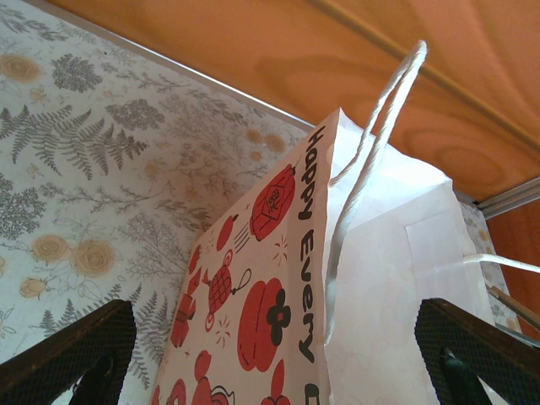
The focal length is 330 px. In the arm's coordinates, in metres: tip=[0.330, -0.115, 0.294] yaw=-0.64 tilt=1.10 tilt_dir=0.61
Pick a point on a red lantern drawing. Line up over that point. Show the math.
Red lantern drawing: pixel (220, 290)
Going straight down, the gripper lands at: (118, 375)
Offset right in the image ~ 0.045 m
Offset up in the image ~ 0.055 m
Image right, in the arm's axes = (cos(yaw), sin(yaw)) = (cos(-0.64), sin(-0.64)) = (0.802, -0.597)
Image up, in the arm's axes = (-sin(yaw), cos(yaw)) = (0.597, 0.802)
Move = offset right * image right + offset up * image up = 0.045 * (0.802, -0.597) + 0.055 * (0.597, 0.802) = (0.069, 0.017) m
New position = tip + move = (0.330, -0.115) + (0.069, 0.017) = (0.399, -0.098) m
Distance to move = sqrt(0.069**2 + 0.017**2) = 0.071 m
Lined up already (within 0.02 m)? 0.071 >= 0.02, so no
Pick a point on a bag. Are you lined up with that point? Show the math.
Bag: pixel (251, 325)
Going straight down, the gripper lands at: (118, 375)
Offset right in the image ~ 0.046 m
Offset up in the image ~ 0.020 m
Image right, in the arm's axes = (cos(yaw), sin(yaw)) = (cos(-0.64), sin(-0.64)) = (0.802, -0.597)
Image up, in the arm's axes = (-sin(yaw), cos(yaw)) = (0.597, 0.802)
Move = offset right * image right + offset up * image up = 0.046 * (0.802, -0.597) + 0.020 * (0.597, 0.802) = (0.049, -0.011) m
New position = tip + move = (0.330, -0.115) + (0.049, -0.011) = (0.379, -0.126) m
Distance to move = sqrt(0.049**2 + (-0.011)**2) = 0.050 m
Lined up (within 0.02 m)? 0.050 >= 0.02, so no
